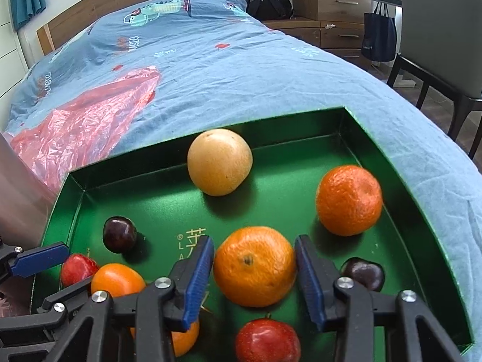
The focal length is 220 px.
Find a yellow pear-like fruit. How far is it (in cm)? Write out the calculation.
Pixel: (220, 161)
Endpoints: (195, 185), (240, 136)
Size in pixels = √((240 − 195)² + (185 − 136)²) = 67 px
Actual size ≈ 5.0 cm
Depth = focal length × actual size ÷ size in pixels = 220 × 5.0 ÷ 67 = 16.4 cm
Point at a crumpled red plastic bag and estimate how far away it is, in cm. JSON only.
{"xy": [79, 120], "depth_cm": 31.5}
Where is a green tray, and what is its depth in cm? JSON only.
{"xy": [391, 188], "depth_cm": 13.9}
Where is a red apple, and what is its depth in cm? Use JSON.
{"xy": [267, 346], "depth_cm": 8.0}
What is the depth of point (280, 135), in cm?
20.1
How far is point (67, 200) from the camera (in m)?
0.172
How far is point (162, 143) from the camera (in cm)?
18.6
